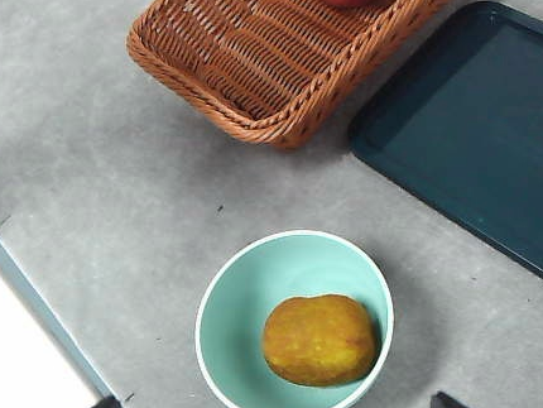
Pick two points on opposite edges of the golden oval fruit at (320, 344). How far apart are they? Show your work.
Real size ≈ 5.5 cm
Edges: (320, 296), (320, 387)
Size in pixels = 387 - 296 = 91 px
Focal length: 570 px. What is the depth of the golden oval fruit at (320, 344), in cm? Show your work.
Depth = focal length · real size / size in pixels = 570 · 5.5 / 91 = 34.5 cm
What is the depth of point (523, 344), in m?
0.342
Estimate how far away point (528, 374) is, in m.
0.334
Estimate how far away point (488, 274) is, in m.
0.365
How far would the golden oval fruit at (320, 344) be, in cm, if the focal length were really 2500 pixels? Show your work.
Depth = focal length · real size / size in pixels = 2500 · 5.5 / 91 = 151.1 cm
